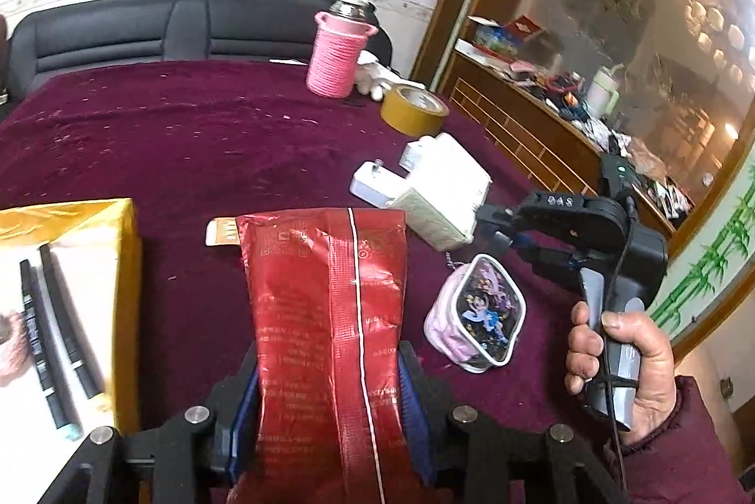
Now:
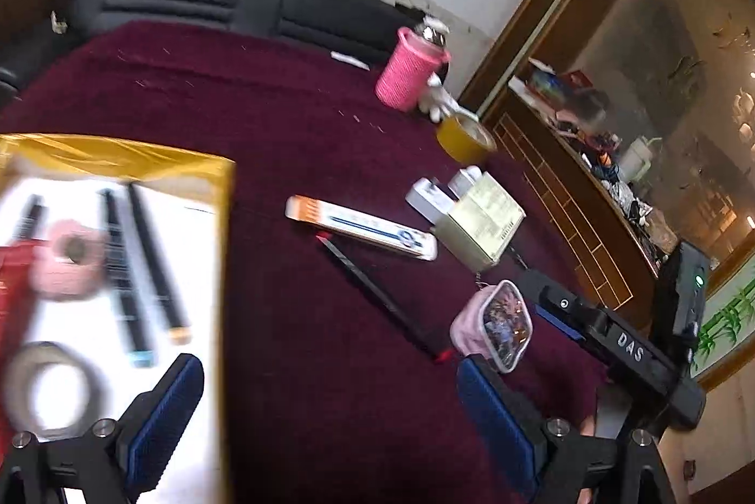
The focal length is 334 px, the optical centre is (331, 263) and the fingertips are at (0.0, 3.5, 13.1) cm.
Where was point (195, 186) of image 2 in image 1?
[97, 235]
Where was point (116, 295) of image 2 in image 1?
[38, 370]
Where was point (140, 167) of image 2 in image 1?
[49, 229]
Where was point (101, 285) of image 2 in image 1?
[28, 360]
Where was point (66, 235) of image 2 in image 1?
out of view
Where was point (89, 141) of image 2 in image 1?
[1, 216]
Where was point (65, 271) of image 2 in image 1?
out of view
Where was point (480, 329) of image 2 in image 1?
[455, 321]
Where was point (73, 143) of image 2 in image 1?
out of view
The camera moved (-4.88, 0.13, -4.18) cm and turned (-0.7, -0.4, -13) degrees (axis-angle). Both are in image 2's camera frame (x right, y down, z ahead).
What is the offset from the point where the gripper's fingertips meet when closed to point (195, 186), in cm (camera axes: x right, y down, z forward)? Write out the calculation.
Same point in image 1: (97, 235)
Lens distortion: too large to triangulate
Estimated depth ≈ 25.0 cm
Right of the camera ≈ -11.1 cm
Down from the camera ≈ -6.2 cm
From the fingertips = (right, down, depth) − fingertips = (-11.1, -6.2, 25.0) − (0.0, 3.5, 13.1) = (-11.1, -9.7, 11.9) cm
Between the fingers? no
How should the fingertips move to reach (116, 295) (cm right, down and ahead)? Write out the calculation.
Same point in image 1: (38, 370)
Lens distortion: too large to triangulate
Estimated depth ≈ 17.7 cm
Right of the camera ≈ -13.5 cm
Down from the camera ≈ 2.0 cm
From the fingertips = (right, down, depth) − fingertips = (-13.5, 2.0, 17.7) − (0.0, 3.5, 13.1) = (-13.5, -1.5, 4.6) cm
Between the fingers? no
